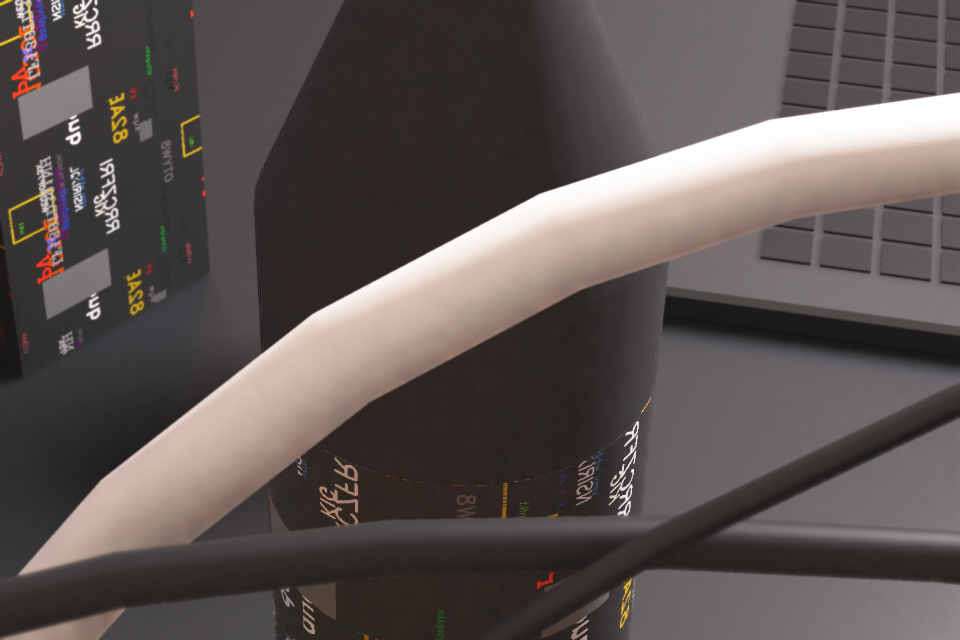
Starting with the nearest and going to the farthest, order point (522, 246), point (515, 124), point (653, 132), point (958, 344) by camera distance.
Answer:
point (522, 246), point (515, 124), point (958, 344), point (653, 132)

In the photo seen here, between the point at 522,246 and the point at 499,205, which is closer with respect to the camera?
the point at 522,246

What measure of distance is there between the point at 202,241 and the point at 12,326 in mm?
72

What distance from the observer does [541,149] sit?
33.2 cm

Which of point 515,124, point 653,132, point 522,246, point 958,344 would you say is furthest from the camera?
point 653,132

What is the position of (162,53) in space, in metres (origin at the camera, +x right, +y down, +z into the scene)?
(-0.093, -0.078, 0.593)

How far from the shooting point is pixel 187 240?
63.8 centimetres

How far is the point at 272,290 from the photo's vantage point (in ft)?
1.174

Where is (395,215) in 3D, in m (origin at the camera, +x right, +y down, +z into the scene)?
(-0.014, -0.017, 0.334)

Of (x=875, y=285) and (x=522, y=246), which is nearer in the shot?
(x=522, y=246)

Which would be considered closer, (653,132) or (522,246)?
(522,246)

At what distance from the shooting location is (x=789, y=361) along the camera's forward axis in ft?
2.058

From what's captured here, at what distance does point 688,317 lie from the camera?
2.097 ft

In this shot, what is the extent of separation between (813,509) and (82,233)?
0.750ft

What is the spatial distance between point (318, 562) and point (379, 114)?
0.150 m

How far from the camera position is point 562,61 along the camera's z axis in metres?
0.331

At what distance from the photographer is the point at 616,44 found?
752mm

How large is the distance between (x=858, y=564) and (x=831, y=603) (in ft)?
1.146

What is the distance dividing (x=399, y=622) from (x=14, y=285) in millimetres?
248

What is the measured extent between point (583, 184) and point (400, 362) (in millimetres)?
27

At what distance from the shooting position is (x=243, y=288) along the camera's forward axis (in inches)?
25.53

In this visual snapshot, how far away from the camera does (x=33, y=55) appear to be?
1.823 ft

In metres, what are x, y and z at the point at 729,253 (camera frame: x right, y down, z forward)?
(0.080, -0.021, 0.651)
